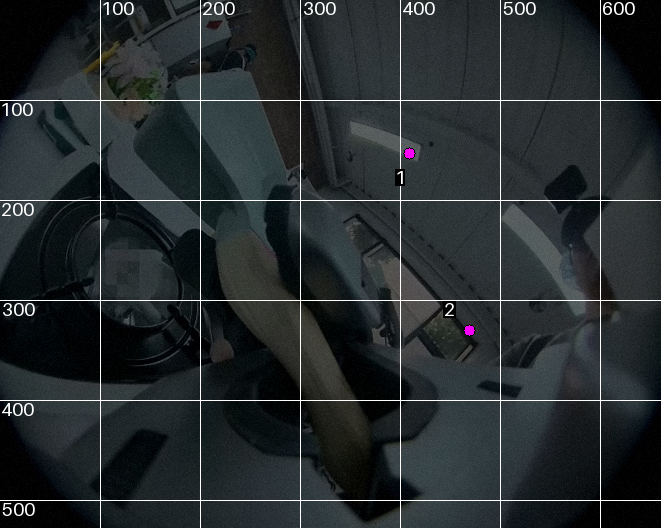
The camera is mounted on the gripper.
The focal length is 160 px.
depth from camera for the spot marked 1 1.45 m
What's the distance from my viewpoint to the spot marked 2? 2.16 m
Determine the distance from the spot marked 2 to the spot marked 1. 3.06 m
